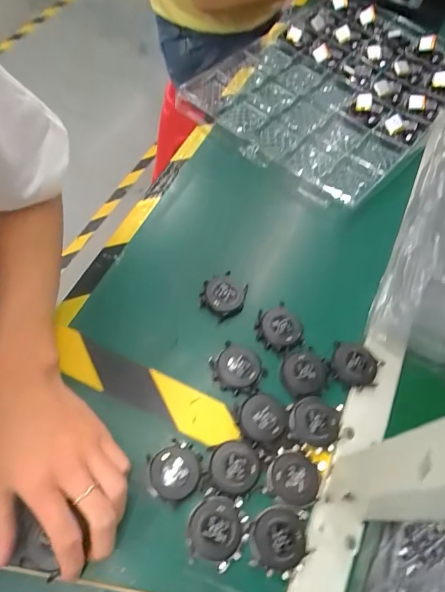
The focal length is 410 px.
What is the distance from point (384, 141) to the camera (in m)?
0.57

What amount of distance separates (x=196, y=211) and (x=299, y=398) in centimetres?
41.2

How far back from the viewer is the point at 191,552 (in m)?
0.32

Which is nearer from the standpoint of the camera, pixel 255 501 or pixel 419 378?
pixel 255 501

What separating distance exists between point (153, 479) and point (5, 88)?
0.34 metres

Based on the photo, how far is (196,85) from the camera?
25.56 inches

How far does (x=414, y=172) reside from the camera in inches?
22.11

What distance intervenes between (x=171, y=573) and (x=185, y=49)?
3.617 feet

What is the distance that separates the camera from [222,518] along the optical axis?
0.33 meters

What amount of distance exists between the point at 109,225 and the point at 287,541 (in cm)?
153.3

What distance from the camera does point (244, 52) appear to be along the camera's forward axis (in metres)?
0.70

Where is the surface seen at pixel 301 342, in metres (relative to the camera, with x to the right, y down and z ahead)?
(0.082, 0.048, 0.422)

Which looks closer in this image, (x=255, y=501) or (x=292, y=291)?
(x=255, y=501)

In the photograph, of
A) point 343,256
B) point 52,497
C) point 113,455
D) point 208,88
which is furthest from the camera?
point 208,88

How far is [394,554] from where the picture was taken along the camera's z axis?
0.31m

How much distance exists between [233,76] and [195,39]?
1.306 feet

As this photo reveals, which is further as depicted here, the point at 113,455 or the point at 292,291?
the point at 292,291

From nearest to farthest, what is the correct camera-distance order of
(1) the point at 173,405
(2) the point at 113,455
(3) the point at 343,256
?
(2) the point at 113,455, (1) the point at 173,405, (3) the point at 343,256

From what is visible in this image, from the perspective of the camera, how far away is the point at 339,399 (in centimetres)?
40.1

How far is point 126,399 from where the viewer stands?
15.10 inches

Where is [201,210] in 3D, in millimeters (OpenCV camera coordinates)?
(-36, -145, 695)

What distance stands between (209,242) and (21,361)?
42.2 centimetres

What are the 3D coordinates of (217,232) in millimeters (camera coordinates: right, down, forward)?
(-8, -109, 698)
